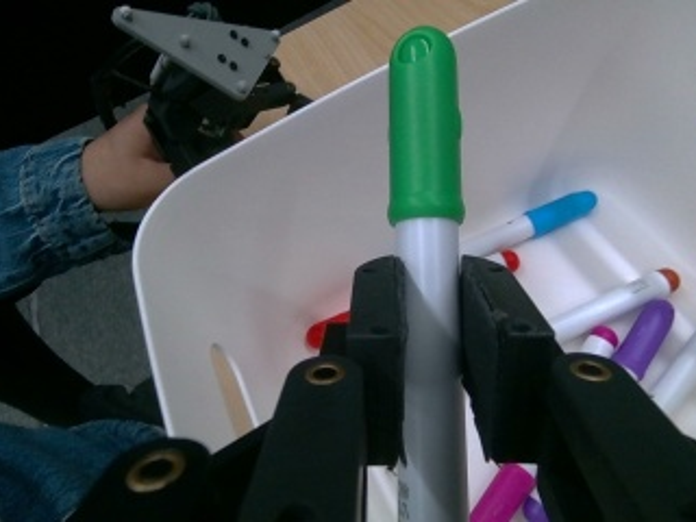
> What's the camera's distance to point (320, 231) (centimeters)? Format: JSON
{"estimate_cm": 24.1}
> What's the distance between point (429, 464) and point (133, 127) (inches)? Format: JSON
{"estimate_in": 12.2}
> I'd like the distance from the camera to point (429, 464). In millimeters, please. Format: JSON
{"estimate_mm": 91}
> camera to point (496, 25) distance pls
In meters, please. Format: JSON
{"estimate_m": 0.189}
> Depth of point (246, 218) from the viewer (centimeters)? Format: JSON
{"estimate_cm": 21.2}
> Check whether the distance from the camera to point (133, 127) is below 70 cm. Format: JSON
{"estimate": true}
